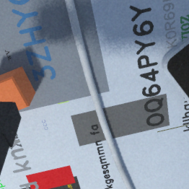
Input: Would you say the block at 10,89 lies more than 30 centimeters from where the camera is?
Output: no
Input: Would you say point 109,173 lies more than 10 centimeters from where the camera is?
Output: yes
Input: Would you say point 104,60 lies more than 40 centimeters from where the camera is?
Output: no
Input: Would you say point 53,88 lies more than 14 centimeters from where the camera is?
Output: yes
